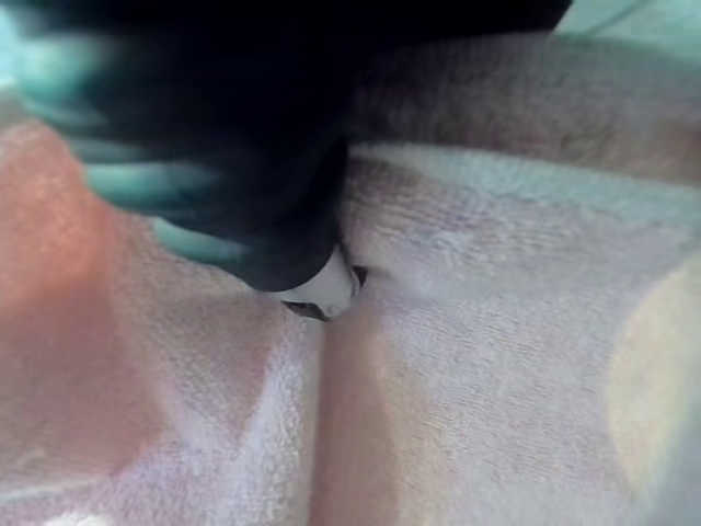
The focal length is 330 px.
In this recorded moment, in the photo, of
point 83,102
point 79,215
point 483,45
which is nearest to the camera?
point 83,102

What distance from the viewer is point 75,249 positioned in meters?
0.12

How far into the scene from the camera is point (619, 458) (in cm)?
11.8

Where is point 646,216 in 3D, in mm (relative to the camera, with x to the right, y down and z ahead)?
(110, -21, 117)

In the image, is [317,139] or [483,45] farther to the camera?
[483,45]

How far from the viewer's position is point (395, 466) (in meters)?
0.12

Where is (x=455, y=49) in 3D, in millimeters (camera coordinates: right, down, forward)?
(34, -66, 97)

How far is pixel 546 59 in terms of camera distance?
10.0cm

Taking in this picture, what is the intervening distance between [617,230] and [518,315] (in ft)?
0.15

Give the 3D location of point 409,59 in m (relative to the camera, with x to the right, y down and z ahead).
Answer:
(0.020, -0.063, 0.096)

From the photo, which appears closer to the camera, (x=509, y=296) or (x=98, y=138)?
(x=98, y=138)

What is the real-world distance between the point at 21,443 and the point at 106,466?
30 mm

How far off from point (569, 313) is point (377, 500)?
0.317 feet

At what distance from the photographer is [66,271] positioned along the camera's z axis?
0.383 ft

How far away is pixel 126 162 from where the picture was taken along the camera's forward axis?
0.159 ft

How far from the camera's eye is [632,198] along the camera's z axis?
0.379 feet

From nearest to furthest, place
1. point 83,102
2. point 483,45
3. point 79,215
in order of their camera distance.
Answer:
point 83,102, point 483,45, point 79,215

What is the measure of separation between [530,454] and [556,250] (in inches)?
2.91

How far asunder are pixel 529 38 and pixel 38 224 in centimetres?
17.2

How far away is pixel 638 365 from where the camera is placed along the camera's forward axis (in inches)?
4.81

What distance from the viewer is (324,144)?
6.2 centimetres

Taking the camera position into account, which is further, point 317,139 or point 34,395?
point 34,395

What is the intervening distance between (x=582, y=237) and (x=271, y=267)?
10.9cm
